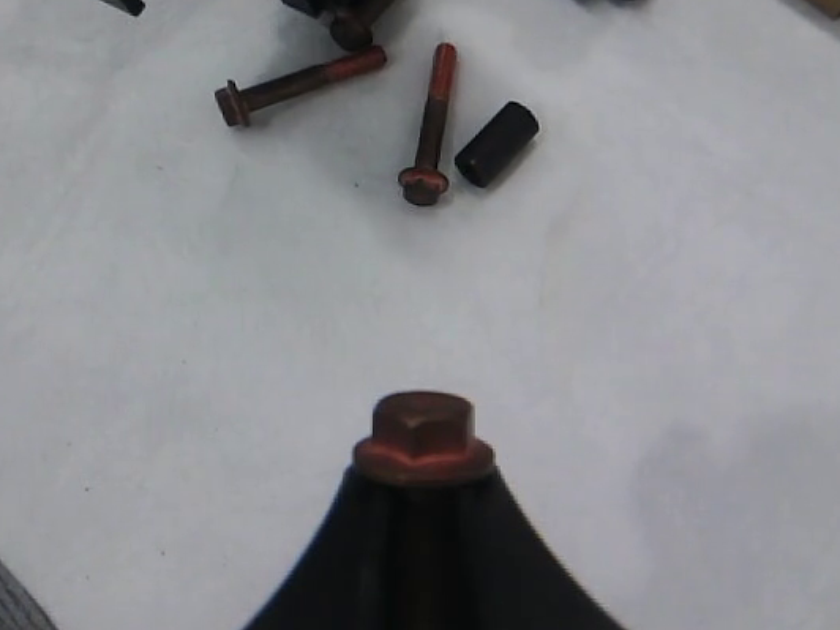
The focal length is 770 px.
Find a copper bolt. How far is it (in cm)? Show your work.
Location: (423, 183)
Edges: (421, 206), (431, 73)
Size in pixels = sqrt((431 - 421)**2 + (206 - 73)**2) = 133 px
Real size ~ 4.9 cm
Distance from the camera = focal length * real size / size in pixels = 770 * 4.9 / 133 = 28.4 cm
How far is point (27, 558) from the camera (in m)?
0.262
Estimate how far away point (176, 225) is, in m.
0.288
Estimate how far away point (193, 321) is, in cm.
28.1
